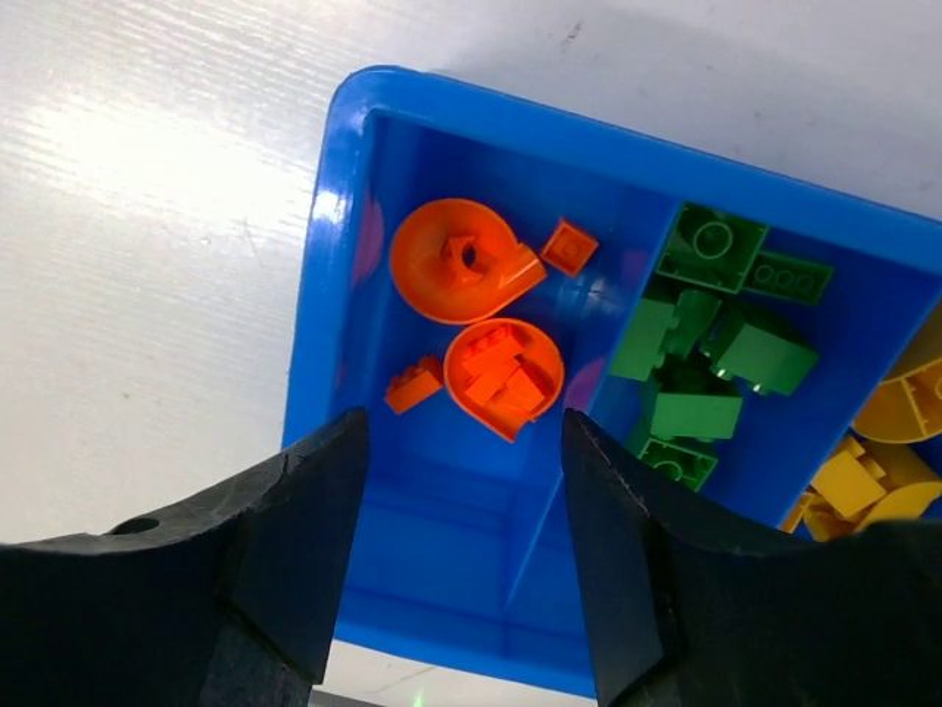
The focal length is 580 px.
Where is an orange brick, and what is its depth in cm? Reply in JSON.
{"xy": [495, 346], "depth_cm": 22.3}
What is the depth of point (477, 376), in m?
0.232
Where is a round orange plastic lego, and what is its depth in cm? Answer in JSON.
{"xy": [459, 264], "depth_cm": 20.7}
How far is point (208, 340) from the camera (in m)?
0.255
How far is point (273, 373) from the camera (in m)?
0.262
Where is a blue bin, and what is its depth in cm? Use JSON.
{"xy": [462, 570], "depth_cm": 24.6}
